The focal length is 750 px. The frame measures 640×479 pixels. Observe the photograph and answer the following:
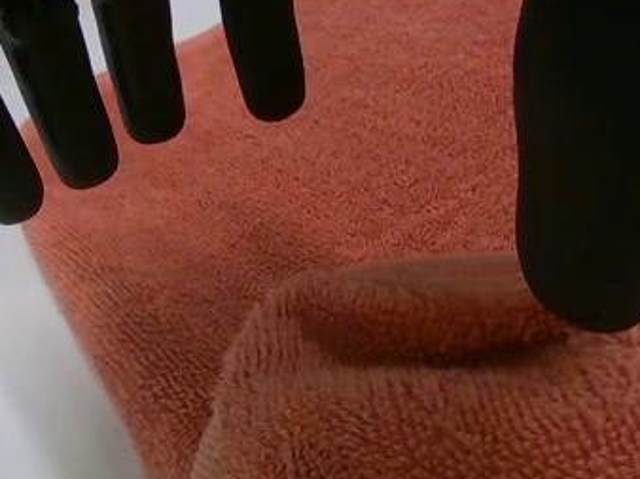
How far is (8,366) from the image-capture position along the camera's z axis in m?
0.253

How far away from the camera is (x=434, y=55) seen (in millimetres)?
285

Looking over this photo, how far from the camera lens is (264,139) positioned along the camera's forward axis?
0.288 meters

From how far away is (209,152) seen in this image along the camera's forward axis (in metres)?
0.295

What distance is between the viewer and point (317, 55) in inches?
12.39

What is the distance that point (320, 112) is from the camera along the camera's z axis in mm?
287

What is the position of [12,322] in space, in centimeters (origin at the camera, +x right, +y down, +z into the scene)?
(-11.7, 3.2, 27.2)

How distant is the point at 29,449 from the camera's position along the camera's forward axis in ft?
0.717

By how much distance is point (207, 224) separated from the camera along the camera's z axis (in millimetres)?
262

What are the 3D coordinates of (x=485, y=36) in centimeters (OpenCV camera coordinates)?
(5.9, -7.3, 28.2)

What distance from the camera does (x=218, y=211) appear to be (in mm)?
266

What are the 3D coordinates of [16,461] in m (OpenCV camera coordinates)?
(-0.093, 0.068, 0.217)
